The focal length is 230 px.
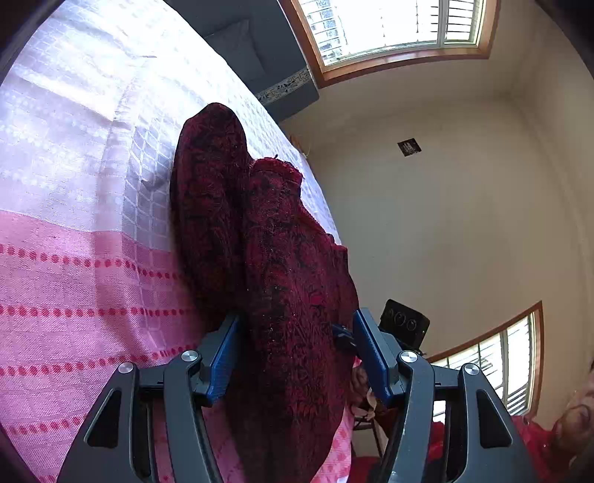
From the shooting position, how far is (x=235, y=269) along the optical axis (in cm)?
11.3

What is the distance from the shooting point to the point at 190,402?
0.051m

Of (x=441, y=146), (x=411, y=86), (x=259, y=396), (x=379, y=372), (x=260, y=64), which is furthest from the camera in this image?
(x=441, y=146)

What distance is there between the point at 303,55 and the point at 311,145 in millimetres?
1080

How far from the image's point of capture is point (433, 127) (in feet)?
5.553

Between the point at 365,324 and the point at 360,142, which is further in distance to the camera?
the point at 360,142

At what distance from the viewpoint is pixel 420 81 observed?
1.364 m

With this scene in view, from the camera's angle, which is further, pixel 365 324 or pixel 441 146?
pixel 441 146

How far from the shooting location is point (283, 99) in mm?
1183

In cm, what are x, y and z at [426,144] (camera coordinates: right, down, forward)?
(118.2, -99.1, 172.2)

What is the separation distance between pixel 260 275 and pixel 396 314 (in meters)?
0.301

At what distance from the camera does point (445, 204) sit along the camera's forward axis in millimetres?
1667

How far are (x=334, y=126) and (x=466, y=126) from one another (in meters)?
1.376

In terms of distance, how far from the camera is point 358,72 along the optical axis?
1.276 meters

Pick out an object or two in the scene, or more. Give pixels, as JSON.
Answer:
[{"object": "bed", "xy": [74, 222]}, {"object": "garment", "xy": [281, 268]}]

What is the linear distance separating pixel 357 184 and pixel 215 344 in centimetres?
200.0

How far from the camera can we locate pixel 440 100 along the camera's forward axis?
5.184 feet

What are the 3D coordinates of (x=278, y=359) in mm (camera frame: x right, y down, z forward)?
(-9, 48, 95)
